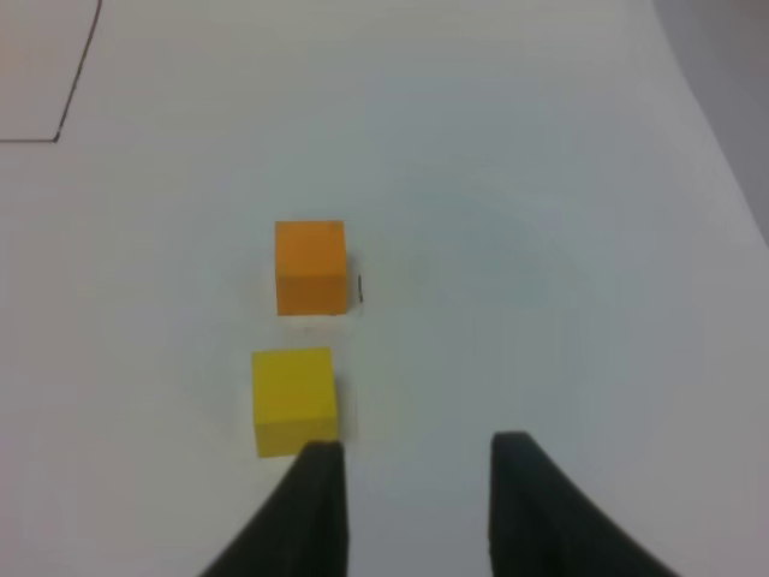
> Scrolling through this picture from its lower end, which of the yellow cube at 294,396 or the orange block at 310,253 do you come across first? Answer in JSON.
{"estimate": "the yellow cube"}
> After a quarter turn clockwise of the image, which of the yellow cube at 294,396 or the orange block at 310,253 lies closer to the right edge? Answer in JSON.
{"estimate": "the orange block"}
